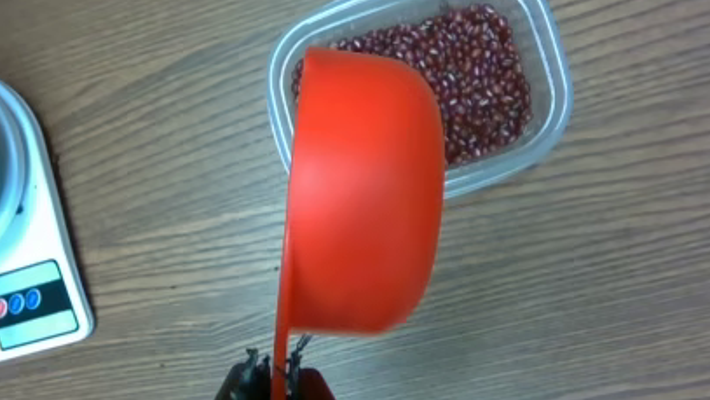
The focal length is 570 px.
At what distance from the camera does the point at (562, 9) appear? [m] It's 0.378m away.
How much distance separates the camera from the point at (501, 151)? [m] 0.345m or so.
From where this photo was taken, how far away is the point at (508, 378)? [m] It's roughly 0.384m from the lens.
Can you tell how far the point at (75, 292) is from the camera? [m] 0.383m.
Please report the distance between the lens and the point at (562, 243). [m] About 0.380m.
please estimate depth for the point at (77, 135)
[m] I'd say 0.401m.
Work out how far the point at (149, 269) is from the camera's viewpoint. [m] Somewhere near 0.399m.
